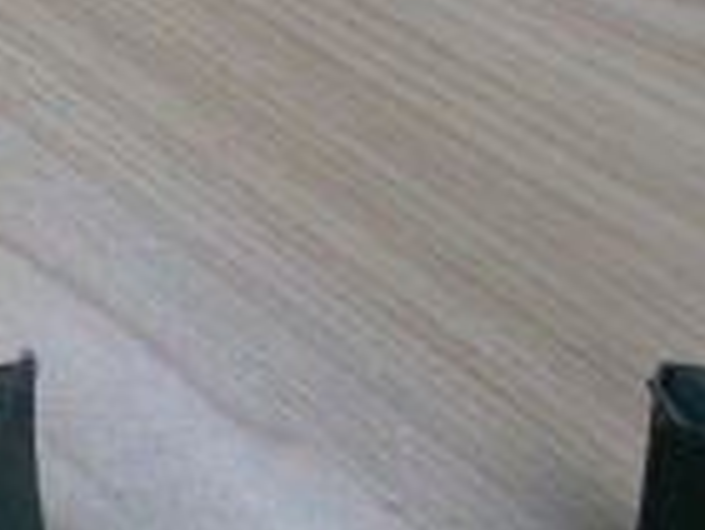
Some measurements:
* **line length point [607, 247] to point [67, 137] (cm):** 7
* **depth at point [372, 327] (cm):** 12
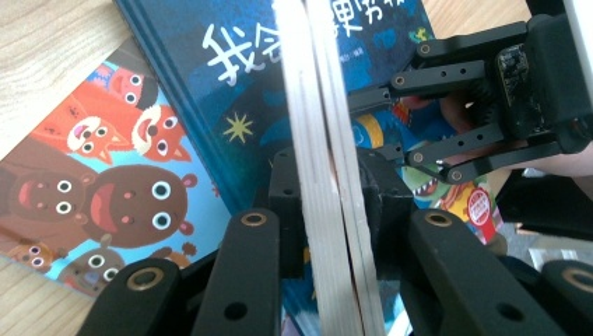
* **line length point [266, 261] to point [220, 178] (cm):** 11
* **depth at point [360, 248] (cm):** 8
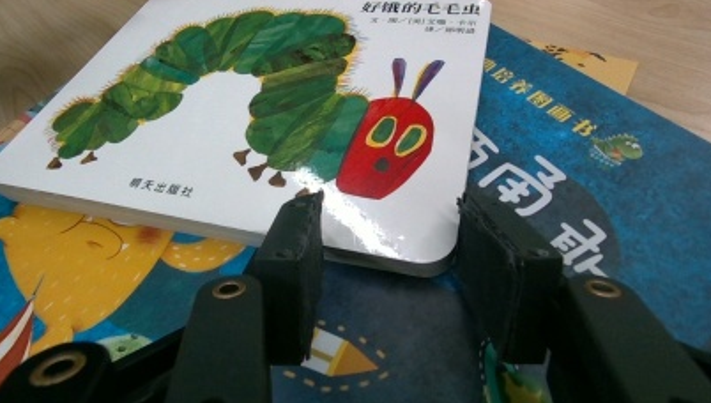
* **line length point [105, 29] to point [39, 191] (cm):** 23
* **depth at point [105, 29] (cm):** 30
